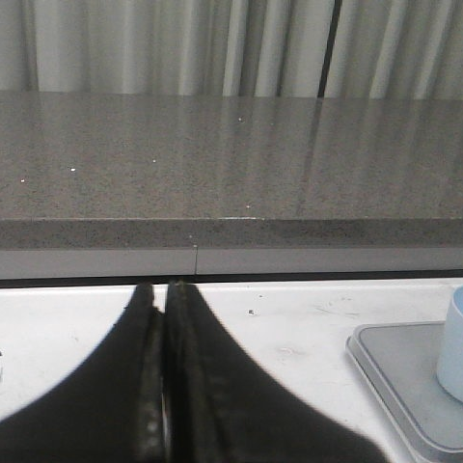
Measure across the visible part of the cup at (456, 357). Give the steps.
True size: about 9.2 cm
Edge pixels: (456, 288), (456, 398)
Size in pixels = 398 - 288 = 110 px
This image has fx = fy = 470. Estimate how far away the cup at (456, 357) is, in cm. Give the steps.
Depth = focal length * true size / size in pixels = 470 * 9.2 / 110 = 39.3 cm
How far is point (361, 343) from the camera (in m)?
0.458
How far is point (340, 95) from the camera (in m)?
1.163
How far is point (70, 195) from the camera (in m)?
0.601
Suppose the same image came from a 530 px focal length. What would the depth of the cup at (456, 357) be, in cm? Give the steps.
Depth = focal length * true size / size in pixels = 530 * 9.2 / 110 = 44.3 cm
